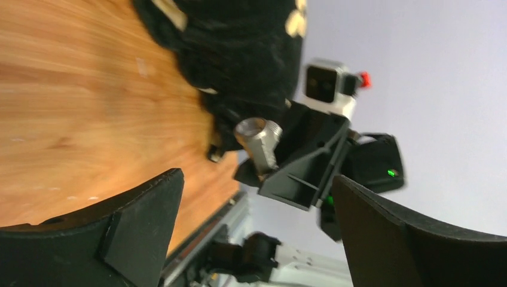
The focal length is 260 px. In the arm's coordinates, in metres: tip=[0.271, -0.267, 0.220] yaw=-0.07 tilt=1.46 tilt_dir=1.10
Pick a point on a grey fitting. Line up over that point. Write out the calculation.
Grey fitting: pixel (257, 131)
Where the gripper would land: (4, 184)
Offset right in the image: about 0.025 m
Offset up in the image: about 0.037 m
Image right, in the arm's axes = (cos(yaw), sin(yaw)) = (cos(-0.07), sin(-0.07)) = (0.998, -0.070)
Image up, in the arm's axes = (-sin(yaw), cos(yaw)) = (0.070, 0.998)
Move = offset right * image right + offset up * image up = 0.025 * (0.998, -0.070) + 0.037 * (0.070, 0.998) = (0.028, 0.035) m
Goal = tip + move = (0.271, -0.267) + (0.028, 0.035) = (0.299, -0.232) m
Distance to move = sqrt(0.028^2 + 0.035^2) = 0.045 m
Lined up already (within 0.02 m)? 0.045 >= 0.02, so no
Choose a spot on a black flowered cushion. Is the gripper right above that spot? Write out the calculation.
Black flowered cushion: pixel (233, 38)
Where the gripper would land: (4, 184)
Offset right in the image: about 0.153 m
Offset up in the image: about 0.232 m
Image right, in the arm's axes = (cos(yaw), sin(yaw)) = (cos(-0.07), sin(-0.07)) = (0.998, -0.070)
Image up, in the arm's axes = (-sin(yaw), cos(yaw)) = (0.070, 0.998)
Move = offset right * image right + offset up * image up = 0.153 * (0.998, -0.070) + 0.232 * (0.070, 0.998) = (0.169, 0.221) m
Goal = tip + move = (0.271, -0.267) + (0.169, 0.221) = (0.440, -0.046) m
Distance to move = sqrt(0.169^2 + 0.221^2) = 0.278 m
Lined up (within 0.02 m)? 0.278 >= 0.02, so no
